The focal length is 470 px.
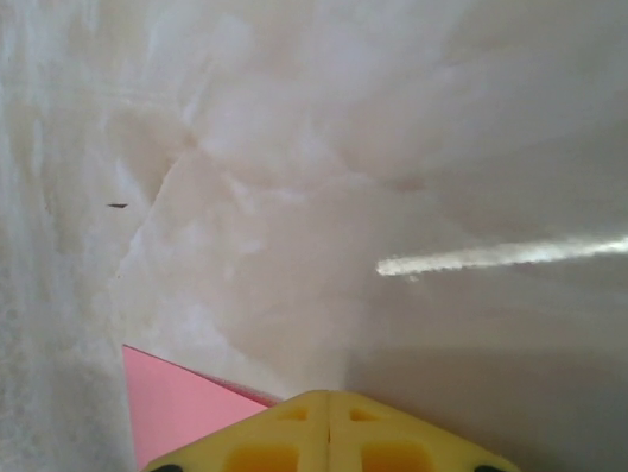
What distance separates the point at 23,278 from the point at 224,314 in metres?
0.17

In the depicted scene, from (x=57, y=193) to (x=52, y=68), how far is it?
49mm

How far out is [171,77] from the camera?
0.13 m

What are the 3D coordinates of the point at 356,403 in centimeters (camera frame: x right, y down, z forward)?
(0.8, 3.0, 8.3)

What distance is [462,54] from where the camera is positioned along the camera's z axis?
0.07 metres

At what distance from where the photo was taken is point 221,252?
0.12 metres

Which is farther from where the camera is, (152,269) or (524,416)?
(152,269)

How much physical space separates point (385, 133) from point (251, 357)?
65mm

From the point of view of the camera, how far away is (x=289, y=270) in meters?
0.10

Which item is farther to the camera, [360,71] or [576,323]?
[360,71]

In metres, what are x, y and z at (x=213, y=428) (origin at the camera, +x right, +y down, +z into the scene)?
(-0.028, 0.054, 0.130)

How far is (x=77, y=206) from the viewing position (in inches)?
7.11

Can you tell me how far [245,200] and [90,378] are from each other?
0.13 metres

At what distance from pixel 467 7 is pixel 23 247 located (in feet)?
0.79

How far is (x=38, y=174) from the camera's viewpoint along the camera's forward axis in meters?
0.21

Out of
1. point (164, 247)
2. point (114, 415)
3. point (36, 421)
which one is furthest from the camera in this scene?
point (36, 421)

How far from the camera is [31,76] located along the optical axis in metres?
0.20

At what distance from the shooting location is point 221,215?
11.7 cm

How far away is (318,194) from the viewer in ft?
0.31

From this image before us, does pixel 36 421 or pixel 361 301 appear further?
pixel 36 421

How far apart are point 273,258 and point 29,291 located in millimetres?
190

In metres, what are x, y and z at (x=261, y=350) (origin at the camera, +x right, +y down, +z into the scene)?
(-0.012, 0.027, 0.112)

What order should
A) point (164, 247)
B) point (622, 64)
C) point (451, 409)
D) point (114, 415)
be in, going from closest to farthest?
point (622, 64), point (451, 409), point (164, 247), point (114, 415)
